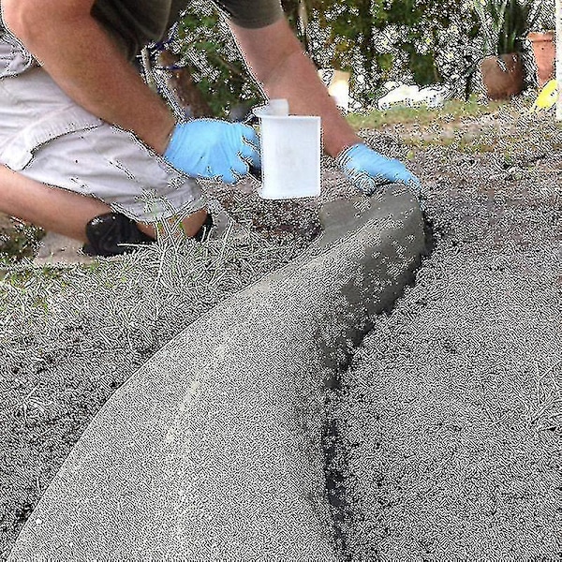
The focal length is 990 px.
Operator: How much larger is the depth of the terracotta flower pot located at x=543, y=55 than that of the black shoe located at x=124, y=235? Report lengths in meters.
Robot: 1.96 metres
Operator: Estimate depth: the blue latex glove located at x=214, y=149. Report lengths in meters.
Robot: 1.86 metres
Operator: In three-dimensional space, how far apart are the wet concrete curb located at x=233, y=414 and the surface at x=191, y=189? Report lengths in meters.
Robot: 0.74 metres
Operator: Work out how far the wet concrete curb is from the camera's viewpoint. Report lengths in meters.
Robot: 1.33 metres
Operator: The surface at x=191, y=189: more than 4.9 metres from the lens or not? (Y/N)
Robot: N
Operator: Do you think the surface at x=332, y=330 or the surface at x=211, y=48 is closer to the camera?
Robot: The surface at x=332, y=330
